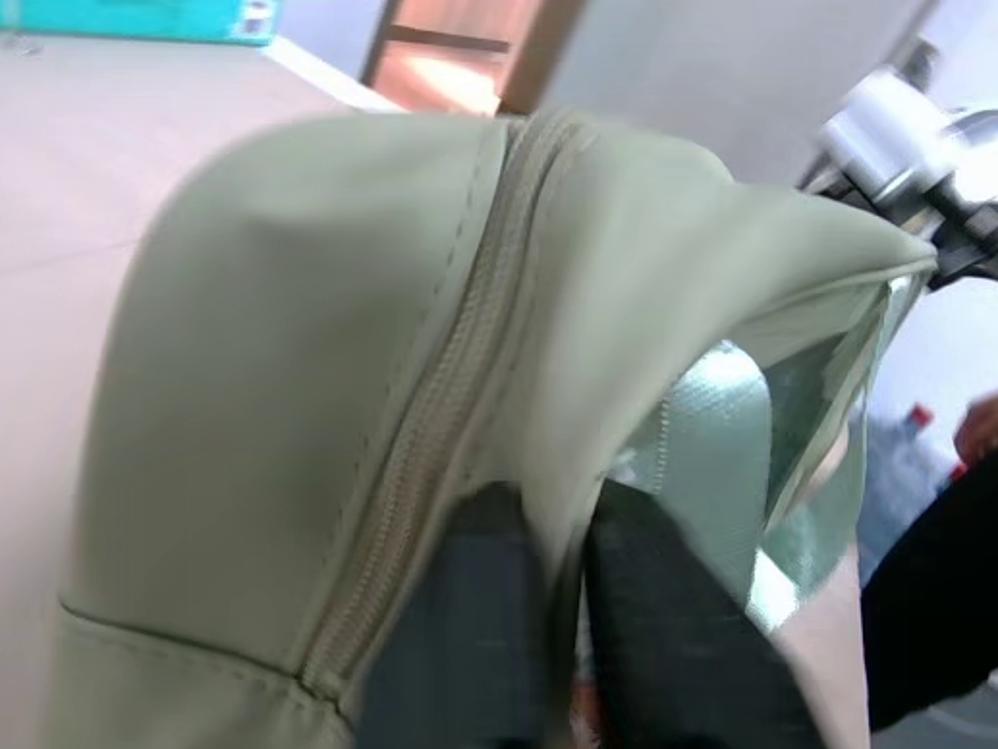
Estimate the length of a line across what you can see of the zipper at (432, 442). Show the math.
Physical size ≈ 9.4 cm
Opposite edges: (334, 696), (560, 115)
Size in pixels = √((560 − 334)² + (696 − 115)²) = 623 px
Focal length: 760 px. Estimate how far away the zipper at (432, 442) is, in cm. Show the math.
Depth = focal length × physical size / size in pixels = 760 × 9.4 / 623 = 11.5 cm
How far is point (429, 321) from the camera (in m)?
0.10
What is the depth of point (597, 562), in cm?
7.5
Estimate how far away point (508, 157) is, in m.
0.11
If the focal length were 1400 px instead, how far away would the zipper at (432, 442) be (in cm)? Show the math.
Depth = focal length × physical size / size in pixels = 1400 × 9.4 / 623 = 21.1 cm
